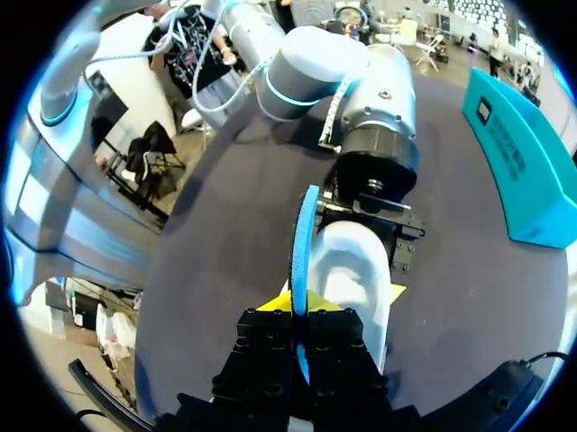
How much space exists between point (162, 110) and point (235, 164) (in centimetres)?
287.8

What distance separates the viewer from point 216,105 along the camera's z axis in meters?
0.97

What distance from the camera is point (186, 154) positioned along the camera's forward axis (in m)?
1.91

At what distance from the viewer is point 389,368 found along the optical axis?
0.15 metres

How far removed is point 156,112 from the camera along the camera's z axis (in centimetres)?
179.6

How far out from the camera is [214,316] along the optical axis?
0.733 feet

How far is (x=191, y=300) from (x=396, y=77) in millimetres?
429

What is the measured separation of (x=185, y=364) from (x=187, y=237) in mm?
226

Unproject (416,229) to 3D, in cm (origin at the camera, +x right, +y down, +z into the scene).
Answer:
(11.3, 0.8, 16.3)

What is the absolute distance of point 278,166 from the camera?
1.039 feet

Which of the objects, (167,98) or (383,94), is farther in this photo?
(167,98)

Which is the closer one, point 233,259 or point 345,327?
point 345,327

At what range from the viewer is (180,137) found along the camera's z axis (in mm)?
2228

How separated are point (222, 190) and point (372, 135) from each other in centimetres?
28.3

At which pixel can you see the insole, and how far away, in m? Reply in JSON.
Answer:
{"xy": [304, 244], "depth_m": 0.094}

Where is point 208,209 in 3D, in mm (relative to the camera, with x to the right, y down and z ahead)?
(-166, -22, 312)

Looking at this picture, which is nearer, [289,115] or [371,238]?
[371,238]

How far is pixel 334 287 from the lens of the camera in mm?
133
